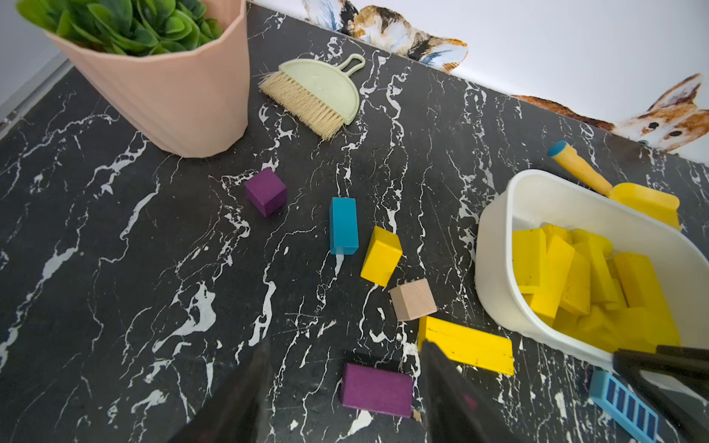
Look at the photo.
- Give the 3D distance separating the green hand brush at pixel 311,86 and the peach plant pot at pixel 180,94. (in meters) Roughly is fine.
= 0.18
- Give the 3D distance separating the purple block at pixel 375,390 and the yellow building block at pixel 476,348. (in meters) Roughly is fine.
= 0.10
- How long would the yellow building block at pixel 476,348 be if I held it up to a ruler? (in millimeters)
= 94
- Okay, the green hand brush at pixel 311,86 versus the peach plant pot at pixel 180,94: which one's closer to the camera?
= peach plant pot
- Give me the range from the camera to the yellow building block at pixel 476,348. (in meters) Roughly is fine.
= 0.23
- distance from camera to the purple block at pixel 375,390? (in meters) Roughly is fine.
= 0.20
